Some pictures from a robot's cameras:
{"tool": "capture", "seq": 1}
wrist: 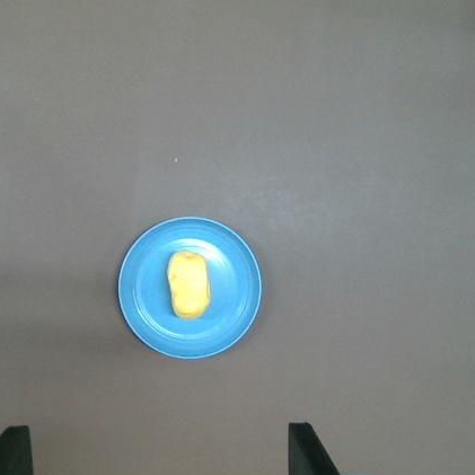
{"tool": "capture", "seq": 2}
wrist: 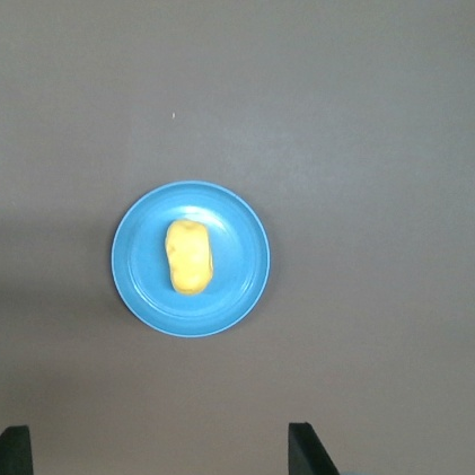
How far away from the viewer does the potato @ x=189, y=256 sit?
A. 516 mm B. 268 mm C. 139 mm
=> A. 516 mm
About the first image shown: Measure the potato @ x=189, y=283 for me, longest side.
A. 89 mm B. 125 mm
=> A. 89 mm
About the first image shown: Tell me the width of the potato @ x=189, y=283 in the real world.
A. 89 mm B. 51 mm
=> B. 51 mm
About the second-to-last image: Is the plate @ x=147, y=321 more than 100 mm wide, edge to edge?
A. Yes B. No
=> A. Yes
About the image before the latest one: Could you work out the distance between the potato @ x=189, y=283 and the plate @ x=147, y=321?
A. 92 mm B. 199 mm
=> A. 92 mm
